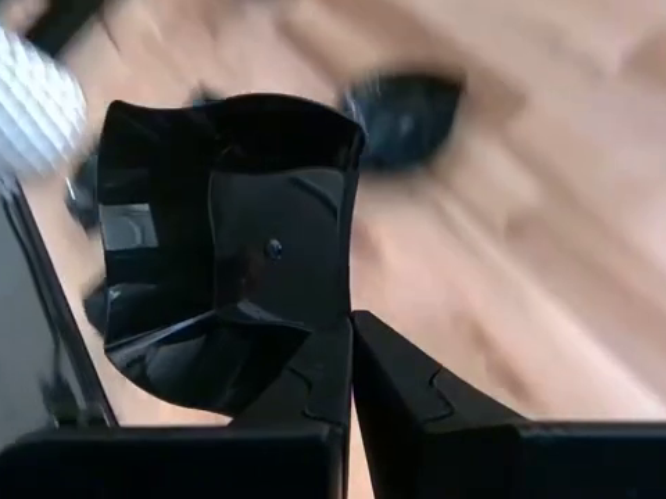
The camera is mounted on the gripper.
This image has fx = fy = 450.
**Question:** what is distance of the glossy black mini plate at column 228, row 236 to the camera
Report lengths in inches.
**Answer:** 4.6 in

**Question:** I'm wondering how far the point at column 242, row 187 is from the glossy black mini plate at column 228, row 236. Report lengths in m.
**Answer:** 0.013 m

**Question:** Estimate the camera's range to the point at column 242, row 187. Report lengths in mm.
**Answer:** 117 mm

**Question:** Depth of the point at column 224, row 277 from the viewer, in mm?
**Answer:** 118 mm

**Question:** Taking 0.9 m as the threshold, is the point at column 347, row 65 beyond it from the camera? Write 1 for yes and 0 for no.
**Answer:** 0

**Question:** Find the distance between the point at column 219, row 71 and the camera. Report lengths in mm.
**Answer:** 420 mm

